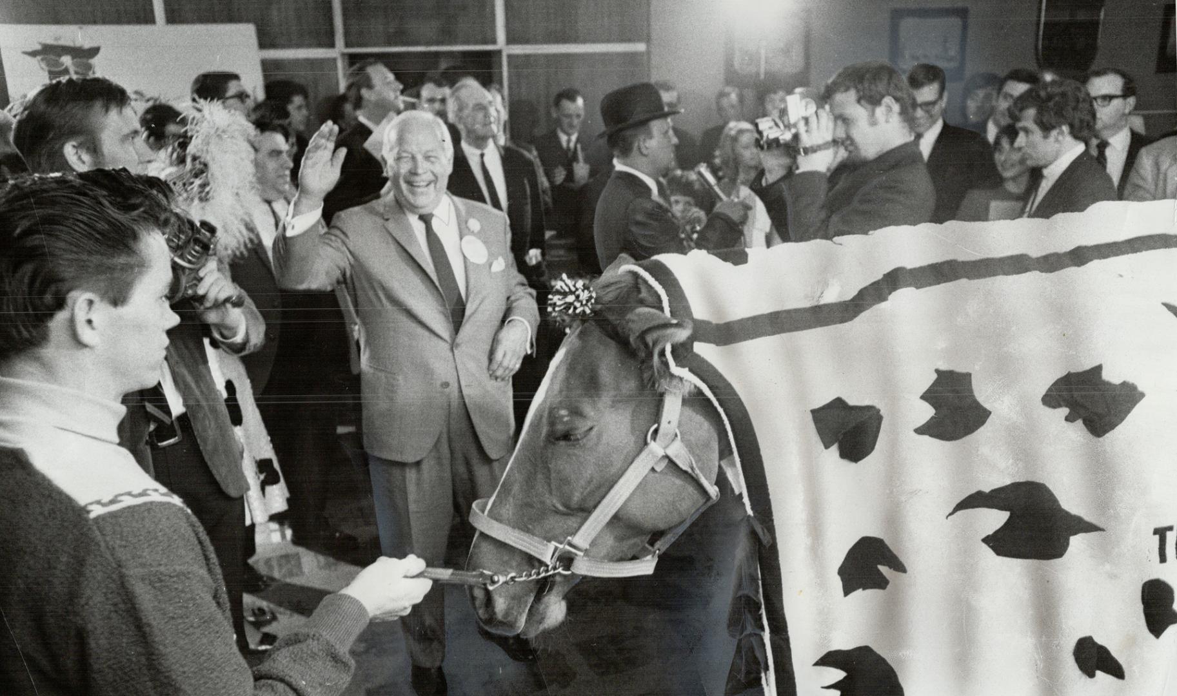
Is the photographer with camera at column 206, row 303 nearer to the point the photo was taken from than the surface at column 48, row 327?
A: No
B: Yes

A

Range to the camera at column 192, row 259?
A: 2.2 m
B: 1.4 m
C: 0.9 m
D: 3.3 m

A

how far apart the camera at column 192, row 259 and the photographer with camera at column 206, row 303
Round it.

0.1 m

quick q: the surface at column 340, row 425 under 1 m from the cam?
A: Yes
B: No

B

